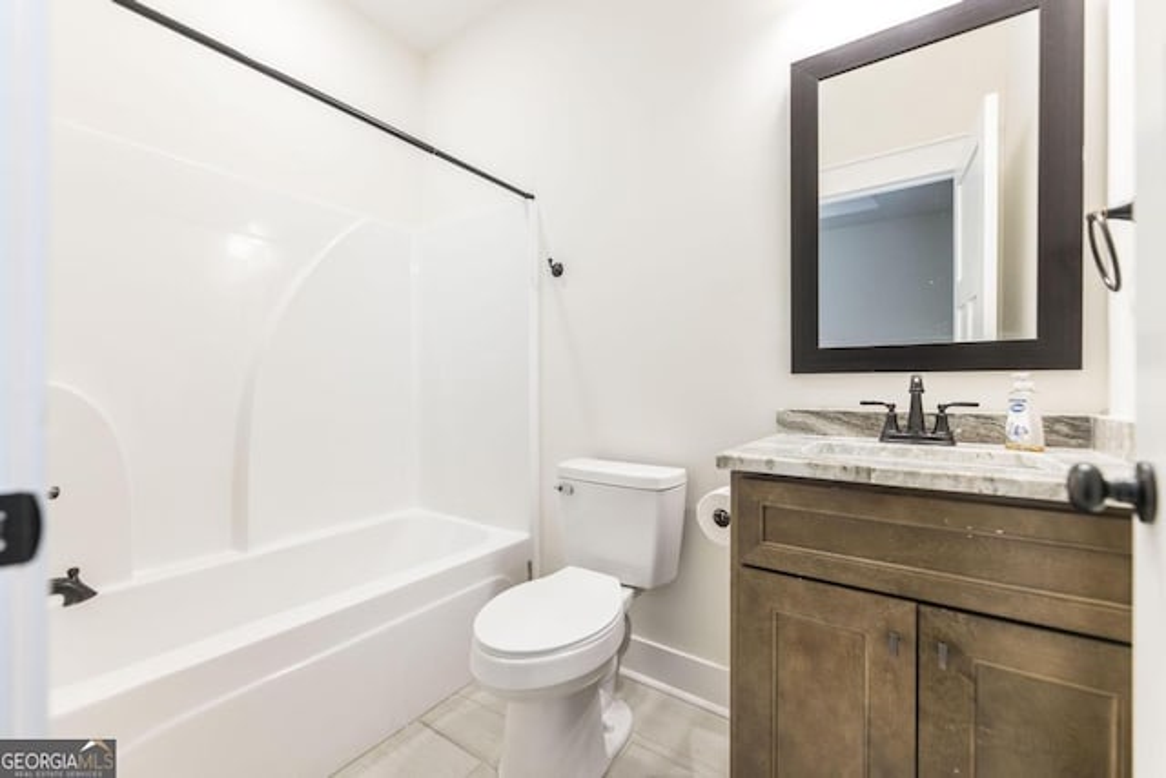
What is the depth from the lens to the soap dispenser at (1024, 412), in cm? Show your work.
Edges: (1021, 373), (1025, 450)
Real size across the view ≈ 17.8 cm
Size in pixels = sqrt((1025 - 1021)^2 + (450 - 373)^2) = 77 px
Focal length ≈ 500 px
Distance from the camera = focal length * real size / size in pixels = 500 * 17.8 / 77 = 115.6 cm
